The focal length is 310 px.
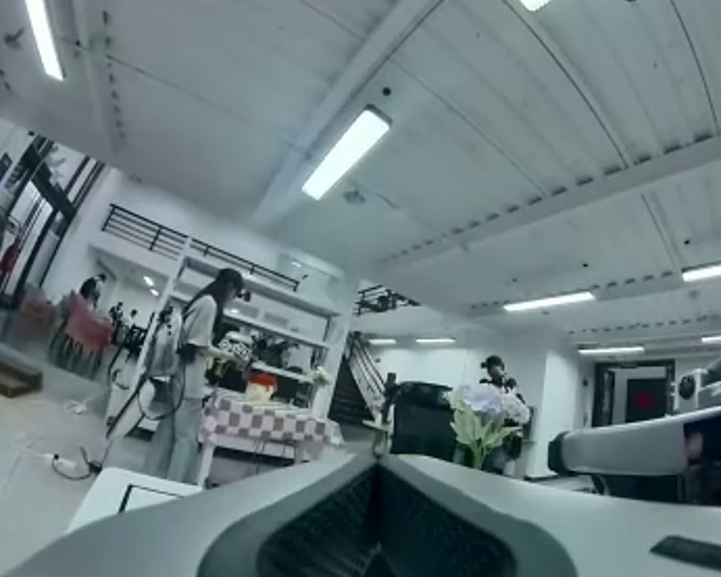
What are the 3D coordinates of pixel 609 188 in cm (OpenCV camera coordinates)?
(194.7, -80.0, 199.4)

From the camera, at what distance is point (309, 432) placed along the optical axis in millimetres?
1987

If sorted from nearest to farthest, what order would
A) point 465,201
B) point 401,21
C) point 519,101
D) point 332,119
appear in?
point 401,21
point 519,101
point 332,119
point 465,201

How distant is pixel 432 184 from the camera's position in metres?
2.821

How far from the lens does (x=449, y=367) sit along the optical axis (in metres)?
5.618

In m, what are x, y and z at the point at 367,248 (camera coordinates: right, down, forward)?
(0.101, -0.571, 4.493)

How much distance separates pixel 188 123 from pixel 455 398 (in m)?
3.345

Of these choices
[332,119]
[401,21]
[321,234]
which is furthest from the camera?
[321,234]

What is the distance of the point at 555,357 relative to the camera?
501.8 centimetres

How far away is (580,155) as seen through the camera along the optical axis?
196.2cm

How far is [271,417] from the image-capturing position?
74.91 inches

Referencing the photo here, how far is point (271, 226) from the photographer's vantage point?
444.9cm

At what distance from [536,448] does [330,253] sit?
4760mm

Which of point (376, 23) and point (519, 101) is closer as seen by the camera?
point (376, 23)

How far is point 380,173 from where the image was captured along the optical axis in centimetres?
287.6

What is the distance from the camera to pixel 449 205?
3.063 m

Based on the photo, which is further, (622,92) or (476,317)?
(476,317)

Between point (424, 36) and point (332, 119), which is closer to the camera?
point (424, 36)

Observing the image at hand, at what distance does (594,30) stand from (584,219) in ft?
6.087

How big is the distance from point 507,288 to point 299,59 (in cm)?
403.3

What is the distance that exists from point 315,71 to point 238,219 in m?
2.708

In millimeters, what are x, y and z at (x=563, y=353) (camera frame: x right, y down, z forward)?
(3784, 1223, 5149)

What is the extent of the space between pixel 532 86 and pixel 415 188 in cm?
147.2
